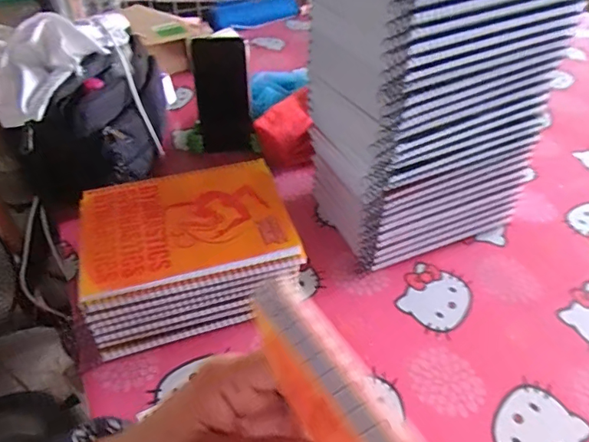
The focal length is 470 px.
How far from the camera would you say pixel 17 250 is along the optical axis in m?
0.689

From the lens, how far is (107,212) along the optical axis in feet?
1.590

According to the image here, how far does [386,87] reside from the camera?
0.366 meters

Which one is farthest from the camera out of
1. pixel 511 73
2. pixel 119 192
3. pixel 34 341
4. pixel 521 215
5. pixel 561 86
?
pixel 34 341

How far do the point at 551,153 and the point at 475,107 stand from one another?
0.329 m

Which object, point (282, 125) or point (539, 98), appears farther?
point (282, 125)

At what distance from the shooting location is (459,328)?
1.569ft

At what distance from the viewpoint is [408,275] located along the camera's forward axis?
0.526m

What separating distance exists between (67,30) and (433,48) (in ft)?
1.371

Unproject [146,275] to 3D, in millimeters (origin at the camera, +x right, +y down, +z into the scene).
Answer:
(-131, 49, 416)

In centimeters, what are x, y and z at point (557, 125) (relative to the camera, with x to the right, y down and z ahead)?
(41.6, -15.1, 75.4)

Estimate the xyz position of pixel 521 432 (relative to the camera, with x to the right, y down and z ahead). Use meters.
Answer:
(0.192, 0.178, 0.401)

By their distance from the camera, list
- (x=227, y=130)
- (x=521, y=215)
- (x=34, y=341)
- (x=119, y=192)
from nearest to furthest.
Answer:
1. (x=119, y=192)
2. (x=521, y=215)
3. (x=227, y=130)
4. (x=34, y=341)

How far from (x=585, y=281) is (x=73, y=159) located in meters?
0.599

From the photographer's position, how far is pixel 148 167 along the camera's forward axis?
0.620 metres

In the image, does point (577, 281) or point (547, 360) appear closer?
point (547, 360)

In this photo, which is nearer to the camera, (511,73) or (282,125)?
(511,73)

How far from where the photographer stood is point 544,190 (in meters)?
0.632

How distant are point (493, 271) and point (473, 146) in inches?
5.88

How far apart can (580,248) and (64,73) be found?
62.6cm

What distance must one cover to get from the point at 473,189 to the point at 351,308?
18.6 centimetres

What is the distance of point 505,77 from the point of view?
0.435m

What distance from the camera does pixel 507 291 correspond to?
20.09 inches
